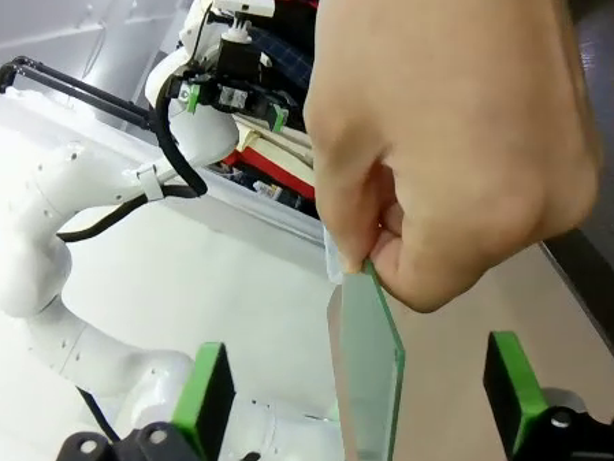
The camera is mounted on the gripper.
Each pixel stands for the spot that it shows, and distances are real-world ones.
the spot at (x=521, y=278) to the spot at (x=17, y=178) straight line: 1.87m
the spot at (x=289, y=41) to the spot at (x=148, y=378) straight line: 1.23m
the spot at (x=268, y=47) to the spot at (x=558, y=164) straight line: 1.62m
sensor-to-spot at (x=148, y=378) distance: 0.80m
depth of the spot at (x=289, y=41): 1.61m
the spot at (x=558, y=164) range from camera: 0.13m
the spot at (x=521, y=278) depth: 0.43m
